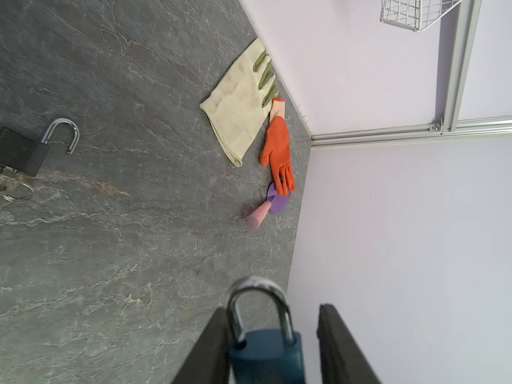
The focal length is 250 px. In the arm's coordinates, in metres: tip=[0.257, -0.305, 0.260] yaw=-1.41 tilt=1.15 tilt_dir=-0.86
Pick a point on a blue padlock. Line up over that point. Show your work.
Blue padlock: at (267, 361)
Spot straight below the gripper: (268, 324)
Offset right in the picture: about -0.014 m
Offset up in the picture: about -0.004 m
Picture right, in the arm's axes = (cos(yaw), sin(yaw)) = (cos(-1.41), sin(-1.41)) = (0.160, -0.987)
Picture up, in the arm's axes = (-sin(yaw), cos(yaw)) = (0.987, 0.160)
Move = offset right * picture right + offset up * picture up = -0.014 * (0.160, -0.987) + (-0.004) * (0.987, 0.160) = (-0.006, 0.013) m
New position = tip + move = (0.257, -0.305) + (-0.006, 0.013) = (0.251, -0.292) m
Length of the move = sqrt((-0.006)^2 + 0.013^2) = 0.014 m
Lined up before the move (within 0.02 m)? 0.014 < 0.02, so yes
